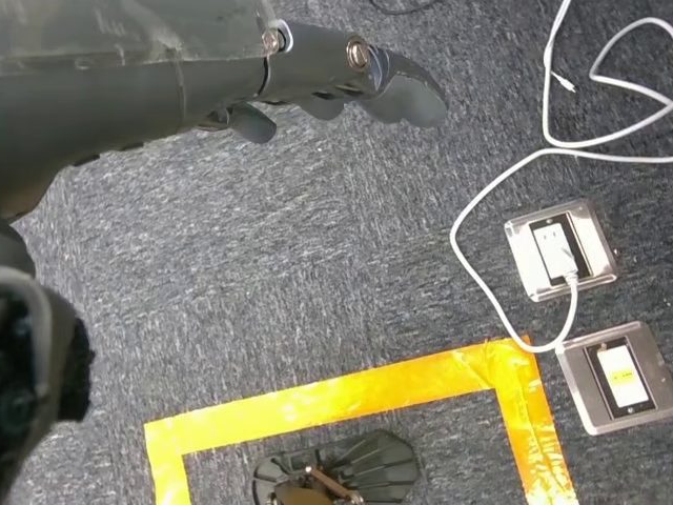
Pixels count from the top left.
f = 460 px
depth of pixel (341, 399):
0.674 m
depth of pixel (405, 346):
0.666 m
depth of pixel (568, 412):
0.604 m
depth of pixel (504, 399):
0.627 m
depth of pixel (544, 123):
0.669 m
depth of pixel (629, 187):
0.630 m
